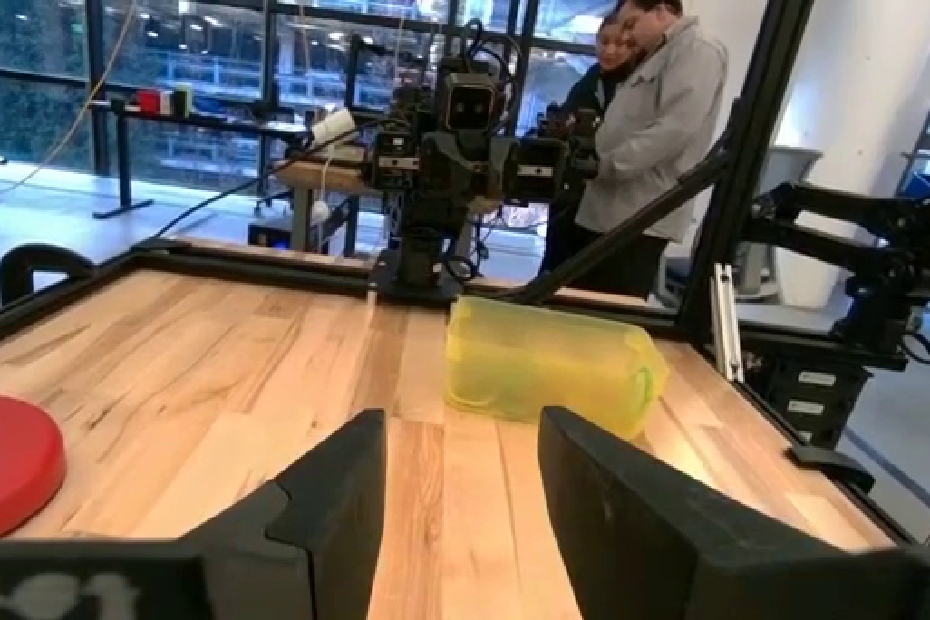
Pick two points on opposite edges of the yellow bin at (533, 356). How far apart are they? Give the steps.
True span: about 18.4 cm
Edge pixels: (446, 350), (664, 387)
Apparent span = sqrt((664 - 446)^2 + (387 - 350)^2) = 221 px
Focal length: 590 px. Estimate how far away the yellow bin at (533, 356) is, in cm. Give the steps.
Depth = focal length * true span / apparent span = 590 * 18.4 / 221 = 49.1 cm
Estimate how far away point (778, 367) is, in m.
0.760
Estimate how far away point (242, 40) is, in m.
4.149
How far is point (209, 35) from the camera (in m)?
4.134
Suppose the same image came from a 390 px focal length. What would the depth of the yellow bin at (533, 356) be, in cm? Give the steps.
Depth = focal length * true span / apparent span = 390 * 18.4 / 221 = 32.5 cm
